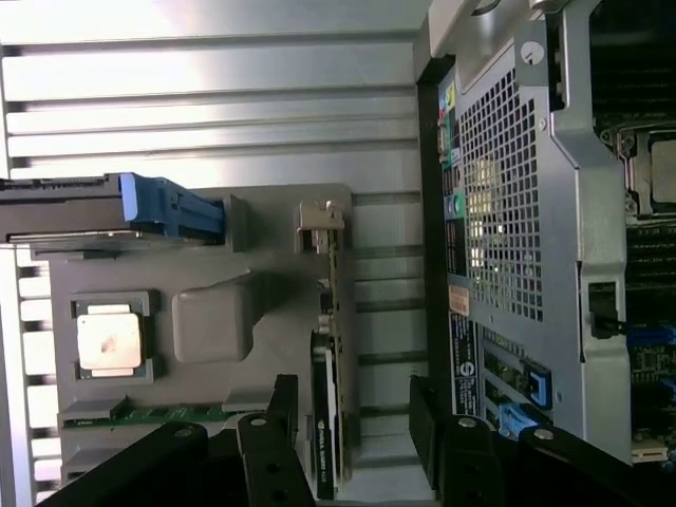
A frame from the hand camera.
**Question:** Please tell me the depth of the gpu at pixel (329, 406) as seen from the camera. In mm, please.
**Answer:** 229

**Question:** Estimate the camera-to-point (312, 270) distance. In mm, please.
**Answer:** 303

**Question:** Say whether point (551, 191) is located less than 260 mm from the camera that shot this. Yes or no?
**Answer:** yes

